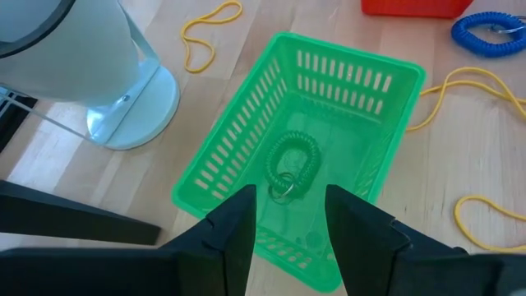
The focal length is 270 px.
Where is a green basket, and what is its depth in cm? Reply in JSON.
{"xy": [331, 91], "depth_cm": 22.5}
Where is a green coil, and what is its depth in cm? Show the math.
Position in the image: (289, 186)
Edge pixels: (268, 155), (313, 178)
Apparent size = √((313 − 268)² + (178 − 155)²) = 51 px
Actual size ≈ 4.2 cm
Distance = focal length × actual size ÷ apparent size = 270 × 4.2 ÷ 51 = 22.2 cm
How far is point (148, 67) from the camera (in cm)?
28.1
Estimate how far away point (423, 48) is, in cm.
24.5
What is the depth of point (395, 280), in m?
0.059
